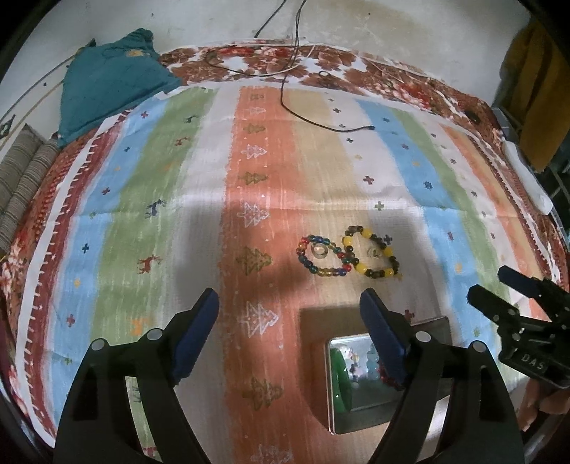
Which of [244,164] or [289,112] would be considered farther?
[289,112]

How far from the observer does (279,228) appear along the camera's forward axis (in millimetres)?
286

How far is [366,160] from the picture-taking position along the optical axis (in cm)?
38.0

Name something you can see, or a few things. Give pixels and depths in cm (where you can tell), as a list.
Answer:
- striped cloth (249, 200): 30.0 cm
- green bangle (338, 382)

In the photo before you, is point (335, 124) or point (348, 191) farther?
point (335, 124)

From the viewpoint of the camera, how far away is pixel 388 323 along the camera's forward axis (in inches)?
3.09

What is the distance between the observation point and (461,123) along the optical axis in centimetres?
62.5

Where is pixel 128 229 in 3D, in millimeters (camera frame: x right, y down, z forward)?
(-231, -9, 253)

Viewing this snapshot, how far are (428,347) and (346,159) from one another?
0.36 metres

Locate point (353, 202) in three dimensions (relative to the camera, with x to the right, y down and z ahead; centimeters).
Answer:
(9.9, -5.1, 32.2)

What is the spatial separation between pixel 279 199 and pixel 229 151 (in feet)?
0.44

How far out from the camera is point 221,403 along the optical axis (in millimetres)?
165

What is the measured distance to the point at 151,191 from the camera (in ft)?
0.94

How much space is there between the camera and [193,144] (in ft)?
1.14

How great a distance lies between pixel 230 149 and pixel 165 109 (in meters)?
0.25

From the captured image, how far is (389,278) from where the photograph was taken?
0.881 ft

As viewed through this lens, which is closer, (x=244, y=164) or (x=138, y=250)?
(x=138, y=250)

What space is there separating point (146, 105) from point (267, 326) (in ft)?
1.90
